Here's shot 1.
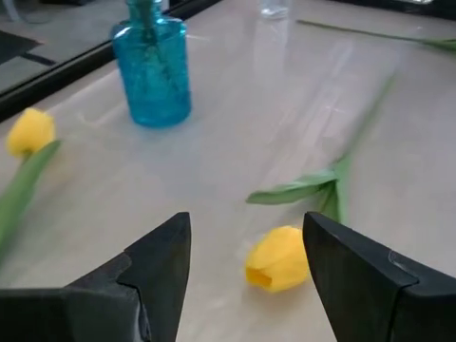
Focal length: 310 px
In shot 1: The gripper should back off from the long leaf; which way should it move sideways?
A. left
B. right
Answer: B. right
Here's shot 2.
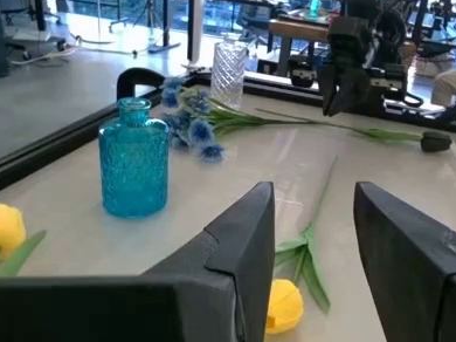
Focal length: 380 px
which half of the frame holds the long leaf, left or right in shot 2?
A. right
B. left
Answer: A. right
